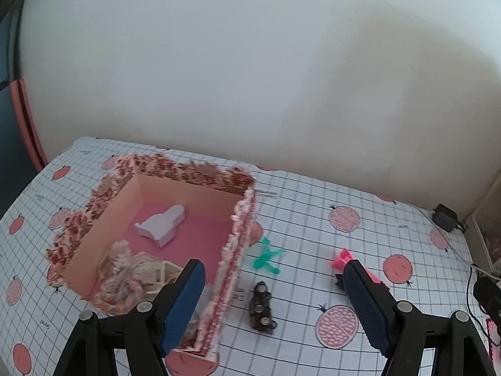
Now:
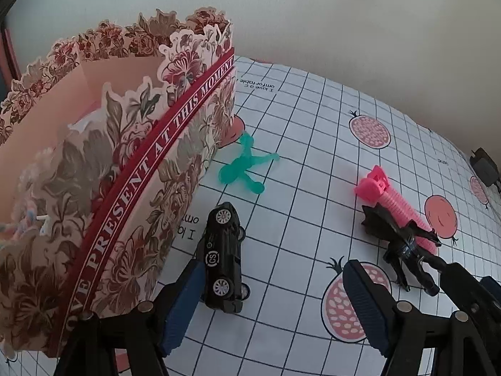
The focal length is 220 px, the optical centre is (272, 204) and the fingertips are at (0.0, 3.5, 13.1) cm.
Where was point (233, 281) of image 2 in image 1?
[270, 318]
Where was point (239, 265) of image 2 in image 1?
[270, 311]
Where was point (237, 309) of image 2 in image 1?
[271, 333]
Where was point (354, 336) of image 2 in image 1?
[336, 345]
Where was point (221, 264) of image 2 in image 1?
[264, 310]
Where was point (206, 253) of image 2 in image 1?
[255, 306]
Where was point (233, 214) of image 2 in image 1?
[265, 286]
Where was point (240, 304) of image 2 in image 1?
[272, 331]
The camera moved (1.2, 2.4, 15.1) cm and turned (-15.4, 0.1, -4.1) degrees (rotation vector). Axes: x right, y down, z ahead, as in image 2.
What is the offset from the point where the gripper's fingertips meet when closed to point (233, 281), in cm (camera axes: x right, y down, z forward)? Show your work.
Match in image 1: (270, 318)
Lens distortion: large, but it has little effect on this depth
Corrected for the turn = (270, 318) rotated by (15.4, -0.1, 4.1) degrees = (264, 250)
Shift in x = 264 − 233 = 31 px
Pixels from centre = 264 − 272 = -8 px
Depth = (focal length × move right − pixels from centre × move ahead) / shift = (220 × 1.2 − (-8) × 15.1) / 31 = (264 − (-120.8)) / 31 = 384.8 / 31 = 12.4 cm
Right of the camera ≈ -2.3 cm
Down from the camera ≈ 4.6 cm
Offset = (right, down, depth) − fingertips = (-2.3, 4.6, 12.4) − (0.0, 3.5, 13.1) = (-2.3, 1.1, -0.7) cm
Would the fingertips close on that exact spot? maybe
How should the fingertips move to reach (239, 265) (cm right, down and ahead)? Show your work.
Match in image 1: (270, 311)
Lens distortion: small
Corrected for the turn = (270, 311) rotated by (15.4, -0.1, 4.1) degrees = (265, 245)
Shift in x = 265 − 239 = 26 px
Pixels from centre = 265 − 272 = -7 px
Depth = (focal length × move right − pixels from centre × move ahead) / shift = (220 × 1.2 − (-7) × 15.1) / 26 = (264 − (-105.7)) / 26 = 369.7 / 26 = 14.2 cm
Right of the camera = (x − centre x) × depth / focal length = (239 − 272) × 14.2 / 220 = -2.1 cm
Down from the camera = (y − centre y) × depth / focal length = (265 − 204) × 14.2 / 220 = 3.9 cm
Offset = (right, down, depth) − fingertips = (-2.1, 3.9, 14.2) − (0.0, 3.5, 13.1) = (-2.1, 0.4, 1.1) cm
Would the fingertips close on that exact spot? maybe
